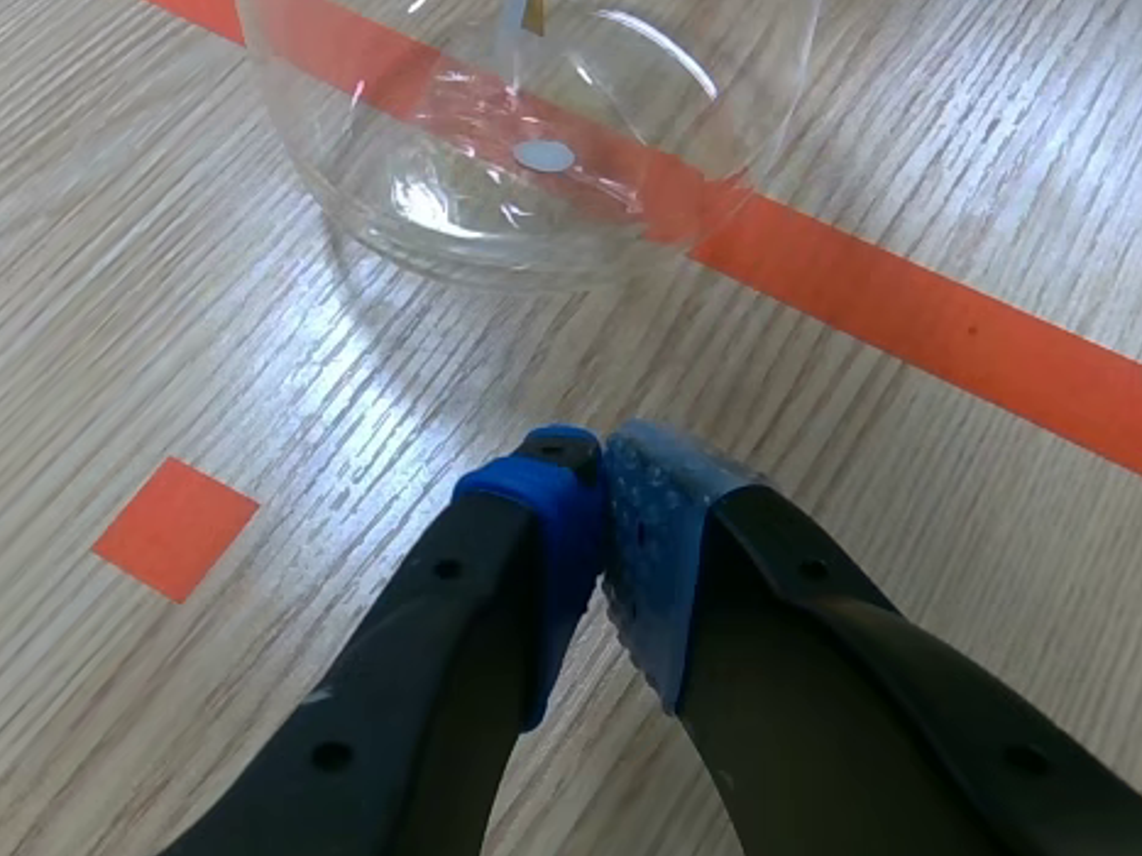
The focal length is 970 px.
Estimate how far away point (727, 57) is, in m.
0.20
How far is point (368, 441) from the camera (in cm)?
16.2
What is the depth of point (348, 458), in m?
0.16
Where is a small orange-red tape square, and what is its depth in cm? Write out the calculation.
Location: (179, 524)
Endpoints: (137, 576), (212, 480)
Size in pixels = sqrt((212 - 137)**2 + (576 - 480)**2) = 122 px
True size ~ 1.9 cm
Depth = focal length * true size / size in pixels = 970 * 1.9 / 122 = 15.1 cm
